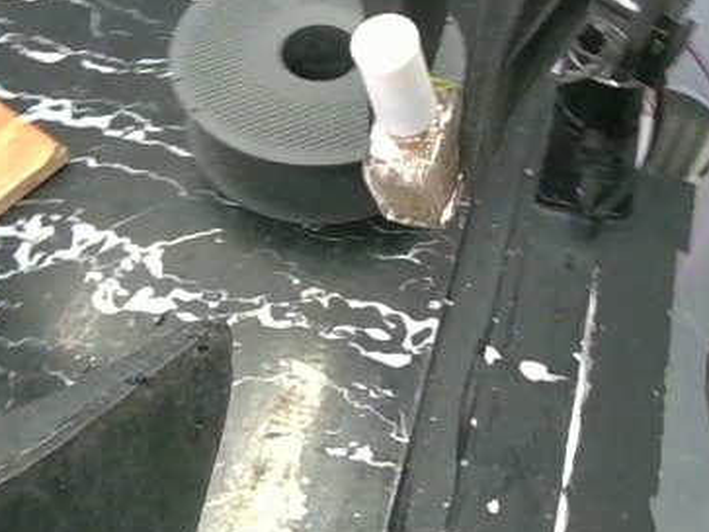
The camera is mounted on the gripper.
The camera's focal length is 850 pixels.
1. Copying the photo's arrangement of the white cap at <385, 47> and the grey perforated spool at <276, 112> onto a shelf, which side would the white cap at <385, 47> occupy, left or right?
Right.
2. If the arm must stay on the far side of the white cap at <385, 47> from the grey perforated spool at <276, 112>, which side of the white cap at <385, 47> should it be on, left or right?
Right.
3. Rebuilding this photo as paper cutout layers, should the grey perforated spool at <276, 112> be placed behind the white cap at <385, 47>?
Yes.
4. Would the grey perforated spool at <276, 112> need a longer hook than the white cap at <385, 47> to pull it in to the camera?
Yes.
